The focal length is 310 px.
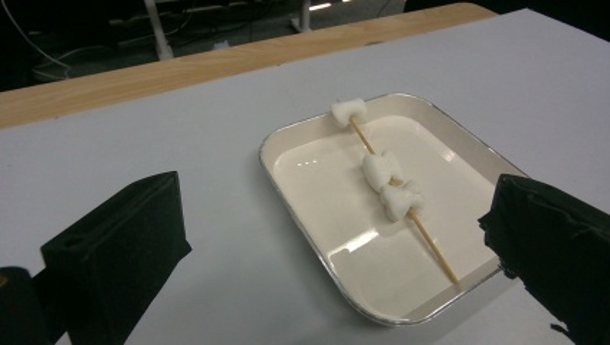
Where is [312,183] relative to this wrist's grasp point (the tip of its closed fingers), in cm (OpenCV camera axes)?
(-0.4, 0.0, 10.2)

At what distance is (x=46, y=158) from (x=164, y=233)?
0.21 meters

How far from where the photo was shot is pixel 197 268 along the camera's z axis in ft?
0.57

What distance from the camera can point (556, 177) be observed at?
23.0 centimetres

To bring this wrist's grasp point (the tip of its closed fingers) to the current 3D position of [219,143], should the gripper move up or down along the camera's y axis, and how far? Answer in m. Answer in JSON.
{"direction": "up", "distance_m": 0.031}

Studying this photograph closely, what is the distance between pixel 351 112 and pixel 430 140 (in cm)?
6.9

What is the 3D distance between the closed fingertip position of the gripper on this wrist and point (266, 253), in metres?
0.09

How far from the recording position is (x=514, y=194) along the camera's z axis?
0.237 ft

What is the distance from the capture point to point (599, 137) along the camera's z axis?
0.26 meters

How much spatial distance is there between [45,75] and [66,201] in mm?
1572

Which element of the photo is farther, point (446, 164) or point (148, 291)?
point (446, 164)

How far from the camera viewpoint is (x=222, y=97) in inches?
11.12

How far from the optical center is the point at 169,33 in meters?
1.64

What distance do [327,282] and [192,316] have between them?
0.236 ft

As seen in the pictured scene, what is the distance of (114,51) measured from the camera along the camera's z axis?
5.041ft

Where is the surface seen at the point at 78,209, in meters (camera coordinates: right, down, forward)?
(-0.145, 0.023, 0.198)

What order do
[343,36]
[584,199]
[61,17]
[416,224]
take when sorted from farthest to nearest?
[61,17], [343,36], [584,199], [416,224]

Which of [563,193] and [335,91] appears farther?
[335,91]

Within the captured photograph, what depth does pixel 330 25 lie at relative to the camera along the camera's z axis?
183.9 centimetres

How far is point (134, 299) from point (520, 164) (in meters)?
0.27

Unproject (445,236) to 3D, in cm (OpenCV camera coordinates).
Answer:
(8.6, 3.9, 19.1)

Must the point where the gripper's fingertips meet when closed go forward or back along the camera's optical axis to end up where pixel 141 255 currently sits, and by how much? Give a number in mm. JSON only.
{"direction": "back", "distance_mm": 43}

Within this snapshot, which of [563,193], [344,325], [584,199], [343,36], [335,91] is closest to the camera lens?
[563,193]

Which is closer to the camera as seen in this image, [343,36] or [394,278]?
[394,278]

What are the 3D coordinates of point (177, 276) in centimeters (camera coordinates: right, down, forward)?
(-7.0, 5.7, 17.1)

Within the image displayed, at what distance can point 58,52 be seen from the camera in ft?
4.57

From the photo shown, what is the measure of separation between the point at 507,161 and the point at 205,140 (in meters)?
0.22
